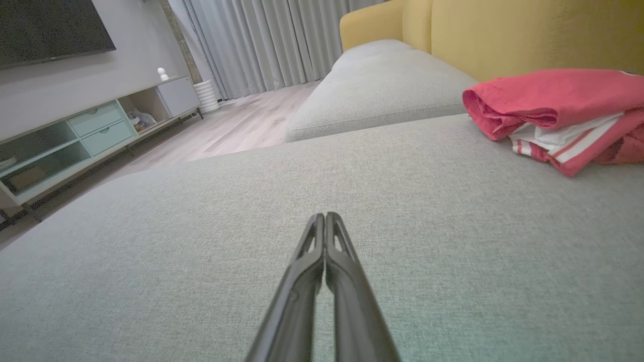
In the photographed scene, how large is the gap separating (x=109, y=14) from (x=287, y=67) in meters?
1.985

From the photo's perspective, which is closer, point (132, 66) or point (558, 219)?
point (558, 219)

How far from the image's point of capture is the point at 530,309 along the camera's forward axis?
5.43 inches

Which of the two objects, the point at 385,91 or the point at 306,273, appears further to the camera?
the point at 385,91

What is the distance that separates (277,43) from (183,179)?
3628mm

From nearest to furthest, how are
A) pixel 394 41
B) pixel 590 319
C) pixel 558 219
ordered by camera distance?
pixel 590 319
pixel 558 219
pixel 394 41

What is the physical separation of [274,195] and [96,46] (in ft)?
9.510

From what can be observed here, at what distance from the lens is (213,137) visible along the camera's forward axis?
7.047ft

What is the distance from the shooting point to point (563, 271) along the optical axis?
149 mm

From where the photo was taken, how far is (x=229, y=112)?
296.3cm

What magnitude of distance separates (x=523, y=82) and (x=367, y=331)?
1.108 ft

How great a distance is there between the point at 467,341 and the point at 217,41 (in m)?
4.308

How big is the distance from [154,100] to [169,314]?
2.898 m

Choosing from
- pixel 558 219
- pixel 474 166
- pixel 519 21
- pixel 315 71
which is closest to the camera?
pixel 558 219

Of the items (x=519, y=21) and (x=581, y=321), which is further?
(x=519, y=21)

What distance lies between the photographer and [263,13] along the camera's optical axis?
316.0 cm

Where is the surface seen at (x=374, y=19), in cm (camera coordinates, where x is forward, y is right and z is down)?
(236.8, 50.5, -175.7)

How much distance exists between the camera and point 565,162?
8.09 inches

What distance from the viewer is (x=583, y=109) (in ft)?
0.647

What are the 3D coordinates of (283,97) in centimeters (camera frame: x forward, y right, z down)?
(297.6, -46.9, -124.6)

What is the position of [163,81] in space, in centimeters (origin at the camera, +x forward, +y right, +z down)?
(242.0, -157.8, -119.0)

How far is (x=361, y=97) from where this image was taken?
0.668m

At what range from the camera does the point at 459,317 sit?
144 mm
